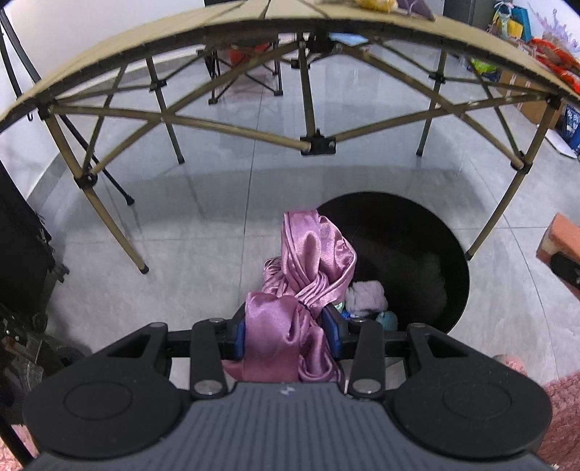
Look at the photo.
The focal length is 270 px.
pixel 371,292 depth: 18.7 in
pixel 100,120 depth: 15.5 in
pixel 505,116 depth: 44.1 in
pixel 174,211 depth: 28.1 in
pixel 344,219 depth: 14.8 in
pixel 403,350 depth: 3.7 in
